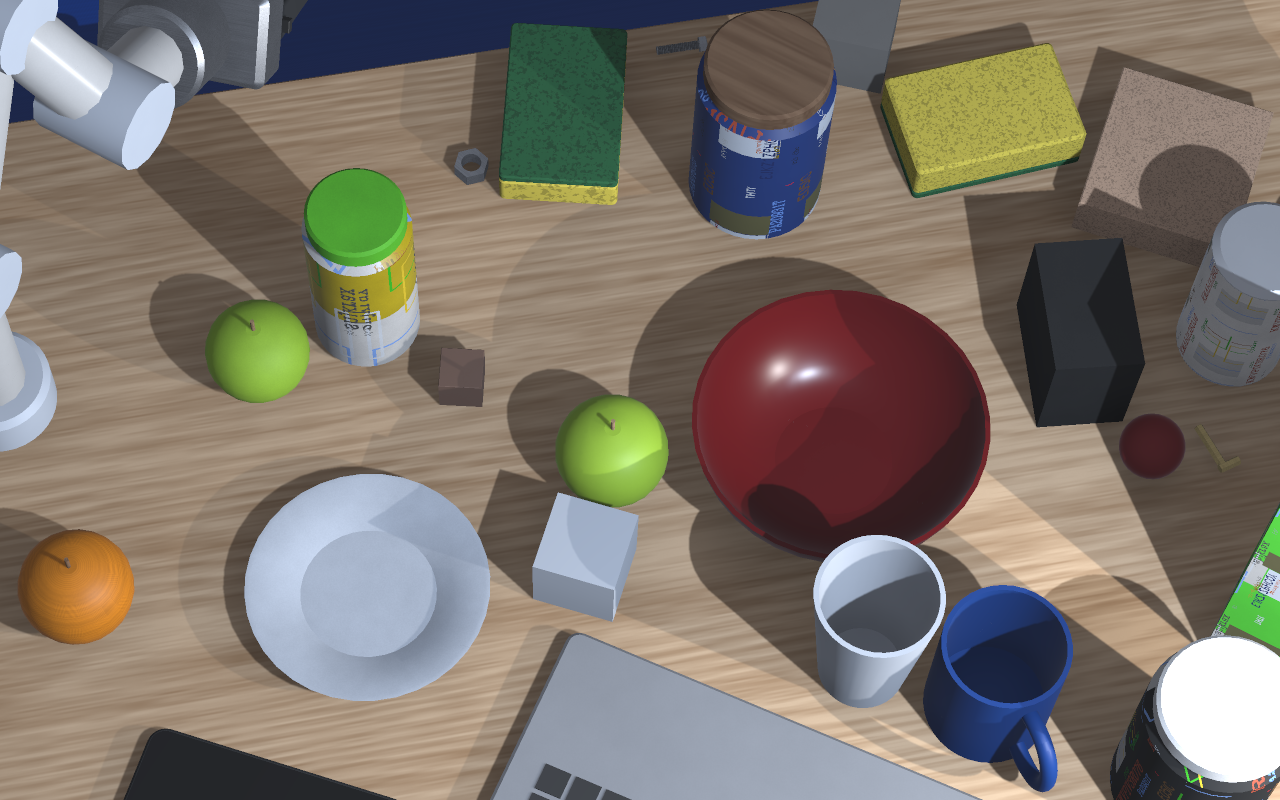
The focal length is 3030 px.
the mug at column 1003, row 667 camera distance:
178 centimeters
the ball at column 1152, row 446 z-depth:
181 centimeters
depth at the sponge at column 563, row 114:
191 centimeters
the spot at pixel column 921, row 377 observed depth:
184 centimeters
